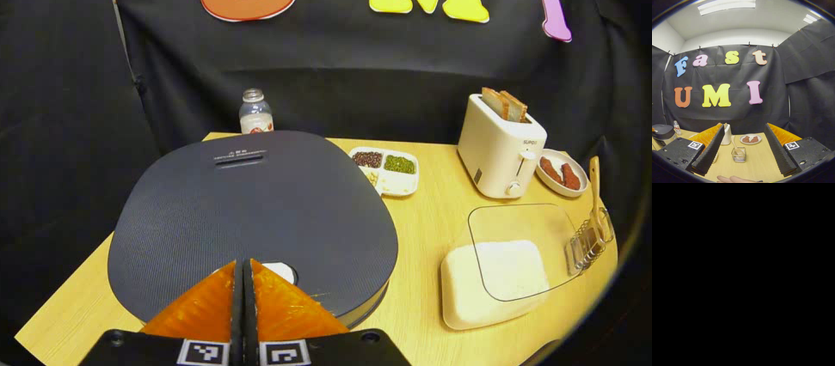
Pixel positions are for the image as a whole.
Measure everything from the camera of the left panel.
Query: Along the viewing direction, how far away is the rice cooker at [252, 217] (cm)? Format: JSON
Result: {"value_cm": 18.0}
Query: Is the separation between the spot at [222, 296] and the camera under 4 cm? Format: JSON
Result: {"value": false}
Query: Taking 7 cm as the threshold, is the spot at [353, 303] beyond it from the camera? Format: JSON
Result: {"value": true}
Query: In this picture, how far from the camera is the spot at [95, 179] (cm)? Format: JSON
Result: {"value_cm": 60.7}
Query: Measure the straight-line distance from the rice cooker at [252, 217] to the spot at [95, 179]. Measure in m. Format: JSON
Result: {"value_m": 0.759}
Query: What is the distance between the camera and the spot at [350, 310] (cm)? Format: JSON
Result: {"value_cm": 13.7}
